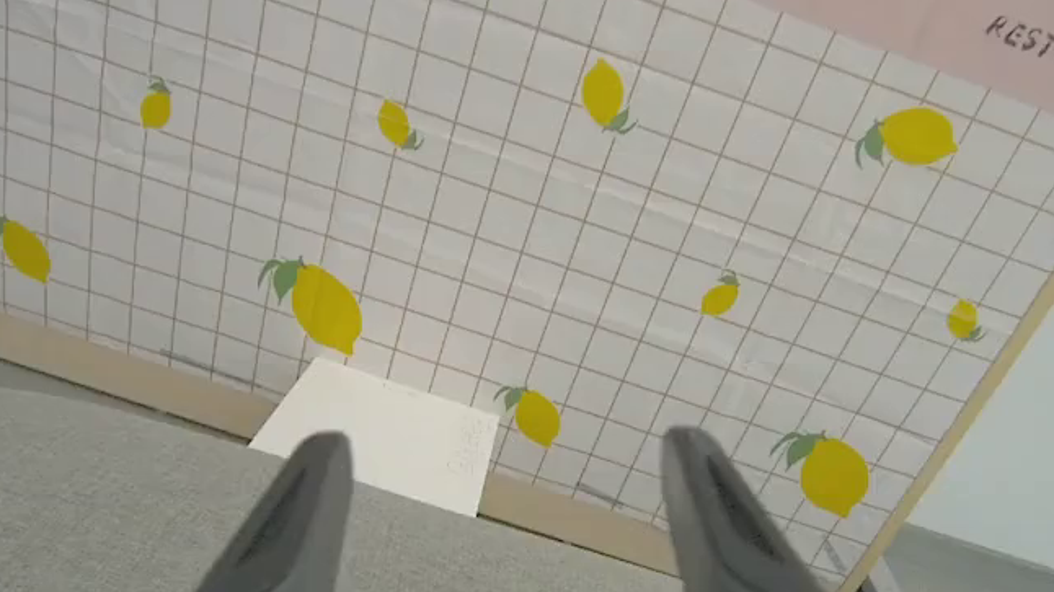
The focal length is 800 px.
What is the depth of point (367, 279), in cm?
83.2
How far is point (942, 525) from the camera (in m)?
1.108
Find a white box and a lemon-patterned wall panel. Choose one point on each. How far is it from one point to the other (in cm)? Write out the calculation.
White box: at (390, 437), depth ≈ 80.3 cm
Lemon-patterned wall panel: at (452, 168), depth ≈ 76.8 cm
Gap across the image ≈ 27.0 cm
Depth gap = 80.3 - 76.8 = 3.5 cm
Total distance = √(gap across the image² + depth gap²) = √(27.0² + 3.5²) = 27.2 cm
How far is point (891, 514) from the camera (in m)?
0.892
